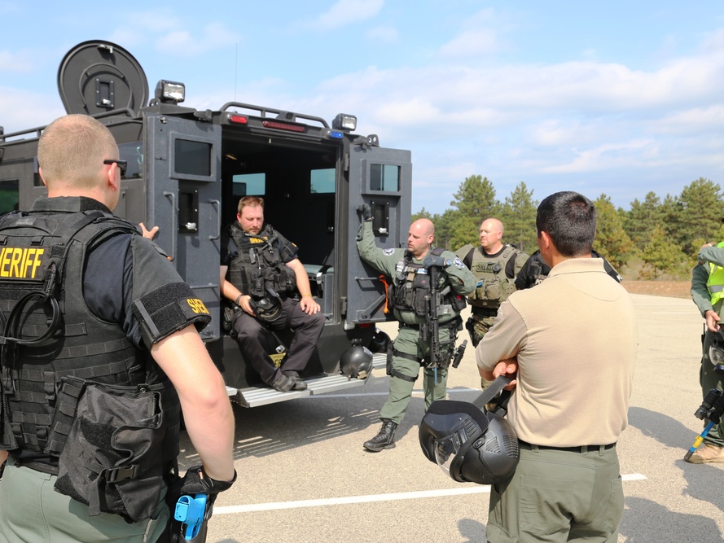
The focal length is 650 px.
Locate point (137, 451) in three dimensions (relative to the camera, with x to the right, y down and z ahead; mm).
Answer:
(-589, 471, 1702)

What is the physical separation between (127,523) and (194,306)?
64cm

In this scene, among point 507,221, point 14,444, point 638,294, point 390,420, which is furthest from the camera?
point 507,221

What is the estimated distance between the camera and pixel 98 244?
1.77 m

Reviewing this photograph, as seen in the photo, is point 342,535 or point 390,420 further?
point 390,420

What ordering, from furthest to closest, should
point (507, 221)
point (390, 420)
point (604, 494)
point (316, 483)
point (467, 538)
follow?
point (507, 221), point (390, 420), point (316, 483), point (467, 538), point (604, 494)

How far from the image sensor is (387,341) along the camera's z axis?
6.33 meters

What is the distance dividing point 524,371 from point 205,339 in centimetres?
294

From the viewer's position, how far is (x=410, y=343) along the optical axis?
565cm

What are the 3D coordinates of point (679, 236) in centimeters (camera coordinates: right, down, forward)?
(2103, -232, 4370)

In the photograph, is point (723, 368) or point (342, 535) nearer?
point (342, 535)

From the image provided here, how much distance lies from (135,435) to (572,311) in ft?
4.79

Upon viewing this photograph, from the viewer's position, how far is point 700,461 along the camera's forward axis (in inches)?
205

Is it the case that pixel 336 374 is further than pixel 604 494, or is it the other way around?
pixel 336 374

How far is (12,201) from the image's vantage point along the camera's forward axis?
5.97 metres

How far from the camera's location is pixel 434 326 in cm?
545

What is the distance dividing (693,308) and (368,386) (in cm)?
1327

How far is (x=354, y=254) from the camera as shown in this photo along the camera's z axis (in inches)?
230

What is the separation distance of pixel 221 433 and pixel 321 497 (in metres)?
2.78

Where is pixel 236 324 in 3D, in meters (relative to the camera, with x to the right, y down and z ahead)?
(-1.00, 0.42, 5.17)

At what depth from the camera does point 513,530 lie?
231cm

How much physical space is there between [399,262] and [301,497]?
224 cm

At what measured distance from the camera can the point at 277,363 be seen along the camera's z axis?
5.57 meters
